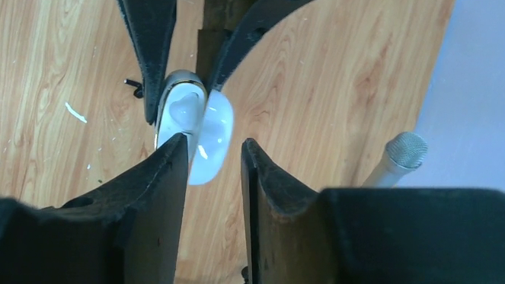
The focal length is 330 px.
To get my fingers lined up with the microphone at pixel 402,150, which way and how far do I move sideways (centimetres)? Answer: Right by 23.6 centimetres.
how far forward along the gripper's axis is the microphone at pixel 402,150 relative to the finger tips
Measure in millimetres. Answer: 144 millimetres.
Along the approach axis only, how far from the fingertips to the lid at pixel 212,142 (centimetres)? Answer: 0.8 centimetres.
